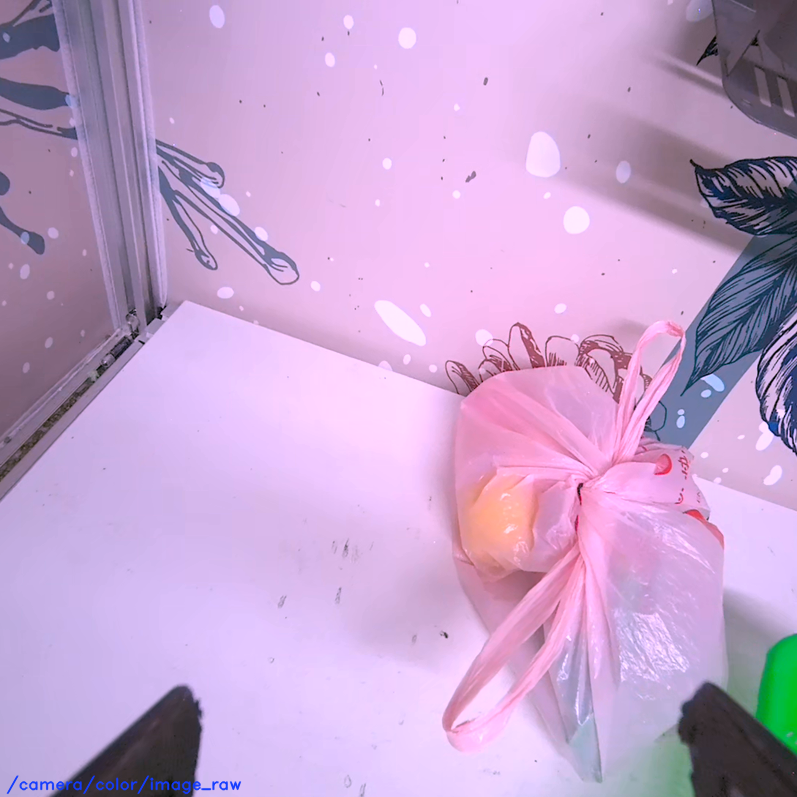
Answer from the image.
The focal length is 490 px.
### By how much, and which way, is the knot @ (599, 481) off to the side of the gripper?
Approximately 4.8 inches to the right.

